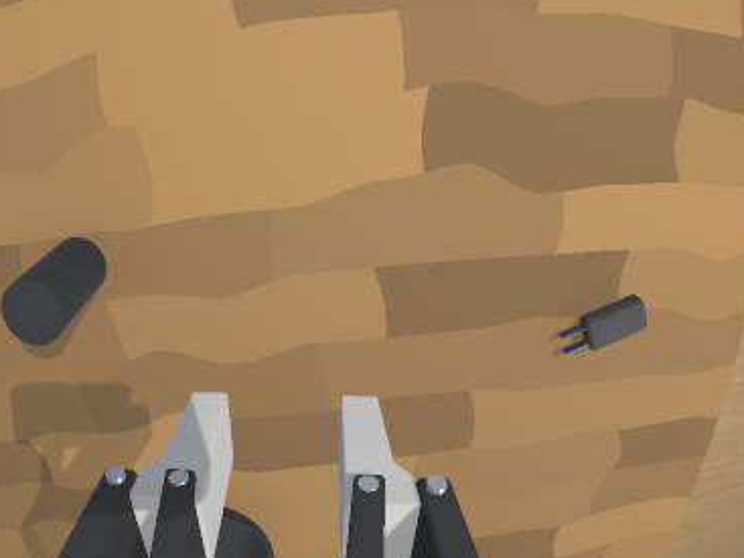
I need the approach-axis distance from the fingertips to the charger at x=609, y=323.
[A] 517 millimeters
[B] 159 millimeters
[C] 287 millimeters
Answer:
B
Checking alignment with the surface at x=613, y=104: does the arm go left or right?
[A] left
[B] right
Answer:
B
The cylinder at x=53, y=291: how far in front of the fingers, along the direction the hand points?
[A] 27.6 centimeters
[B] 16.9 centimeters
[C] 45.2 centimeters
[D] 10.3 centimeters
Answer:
D
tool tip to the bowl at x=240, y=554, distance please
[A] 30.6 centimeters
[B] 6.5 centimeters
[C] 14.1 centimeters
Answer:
A
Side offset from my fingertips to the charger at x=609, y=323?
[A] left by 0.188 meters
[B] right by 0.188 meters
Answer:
B
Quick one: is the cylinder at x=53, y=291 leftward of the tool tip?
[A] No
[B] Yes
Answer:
B
